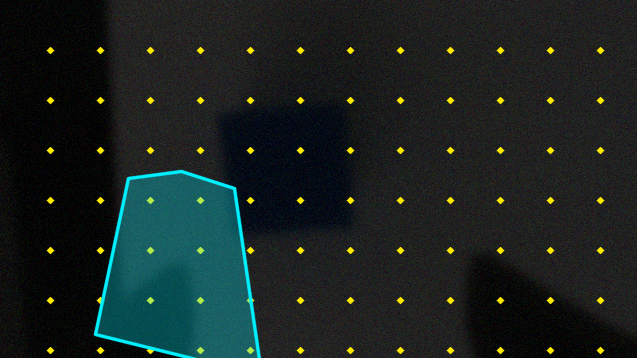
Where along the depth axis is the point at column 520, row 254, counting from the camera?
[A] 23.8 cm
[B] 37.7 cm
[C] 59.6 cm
[A] 23.8 cm
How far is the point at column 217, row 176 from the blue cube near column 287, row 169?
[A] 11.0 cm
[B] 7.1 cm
[B] 7.1 cm
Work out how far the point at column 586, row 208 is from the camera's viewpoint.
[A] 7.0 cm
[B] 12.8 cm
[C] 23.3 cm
[C] 23.3 cm
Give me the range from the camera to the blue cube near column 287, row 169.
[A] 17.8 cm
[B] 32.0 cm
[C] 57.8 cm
[A] 17.8 cm
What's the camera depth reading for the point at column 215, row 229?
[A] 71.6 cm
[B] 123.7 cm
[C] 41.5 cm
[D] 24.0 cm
[D] 24.0 cm
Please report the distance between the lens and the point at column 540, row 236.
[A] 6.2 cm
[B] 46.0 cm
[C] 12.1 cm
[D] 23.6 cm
[D] 23.6 cm
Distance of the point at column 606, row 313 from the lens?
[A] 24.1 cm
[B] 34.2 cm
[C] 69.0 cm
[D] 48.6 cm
[A] 24.1 cm
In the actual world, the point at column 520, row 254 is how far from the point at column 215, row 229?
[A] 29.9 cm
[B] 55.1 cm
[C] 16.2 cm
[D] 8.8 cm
[C] 16.2 cm
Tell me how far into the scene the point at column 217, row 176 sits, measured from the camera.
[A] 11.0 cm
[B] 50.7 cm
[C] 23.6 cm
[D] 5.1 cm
[C] 23.6 cm
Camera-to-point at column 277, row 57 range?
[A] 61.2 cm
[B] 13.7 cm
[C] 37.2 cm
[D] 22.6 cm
[D] 22.6 cm
